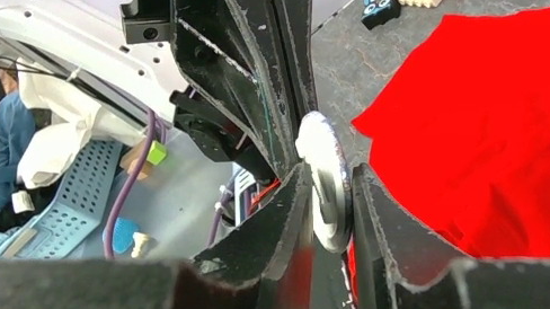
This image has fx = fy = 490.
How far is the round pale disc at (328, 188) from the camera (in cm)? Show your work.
Physical size ≈ 4.3 cm
Edges: (312, 111), (341, 251)
Size in the image = sqrt((341 - 312)^2 + (251 - 111)^2) = 143 px
Distance = focal length * physical size / size in the image = 490 * 4.3 / 143 = 14.7 cm
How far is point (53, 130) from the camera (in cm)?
80.5
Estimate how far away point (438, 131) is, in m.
0.429
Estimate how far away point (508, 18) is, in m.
0.457
